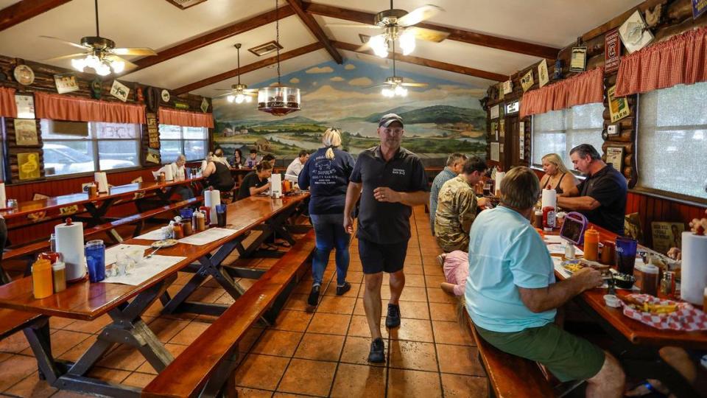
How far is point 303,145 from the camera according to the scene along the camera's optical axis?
12680 mm

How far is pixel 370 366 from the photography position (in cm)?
269

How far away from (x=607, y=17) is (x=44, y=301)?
580 centimetres

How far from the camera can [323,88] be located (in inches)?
490

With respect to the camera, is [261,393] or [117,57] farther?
[117,57]

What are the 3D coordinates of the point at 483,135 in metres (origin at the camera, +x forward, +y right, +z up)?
(11.78, 3.81, 1.85)

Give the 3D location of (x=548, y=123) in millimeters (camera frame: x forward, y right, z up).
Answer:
(7441, 3608, 1398)

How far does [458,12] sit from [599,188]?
11.1 feet

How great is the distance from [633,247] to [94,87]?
29.0 feet

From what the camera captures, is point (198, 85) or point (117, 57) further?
point (198, 85)

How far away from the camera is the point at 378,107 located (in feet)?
40.4

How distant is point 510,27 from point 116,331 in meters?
5.86

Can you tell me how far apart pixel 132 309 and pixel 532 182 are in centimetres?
225

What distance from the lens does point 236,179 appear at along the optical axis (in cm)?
1189

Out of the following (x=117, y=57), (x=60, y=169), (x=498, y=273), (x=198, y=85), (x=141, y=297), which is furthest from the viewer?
(x=198, y=85)

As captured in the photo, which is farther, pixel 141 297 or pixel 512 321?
pixel 141 297

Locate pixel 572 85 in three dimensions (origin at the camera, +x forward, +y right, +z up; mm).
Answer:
(5590, 3049, 1573)

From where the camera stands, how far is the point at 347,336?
10.2 ft

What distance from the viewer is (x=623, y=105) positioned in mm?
4645

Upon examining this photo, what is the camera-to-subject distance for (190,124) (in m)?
11.1

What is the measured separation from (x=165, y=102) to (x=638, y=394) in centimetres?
1050

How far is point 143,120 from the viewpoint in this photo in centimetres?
900

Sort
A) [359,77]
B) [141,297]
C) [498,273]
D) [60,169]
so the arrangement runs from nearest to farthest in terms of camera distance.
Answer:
[498,273] < [141,297] < [60,169] < [359,77]
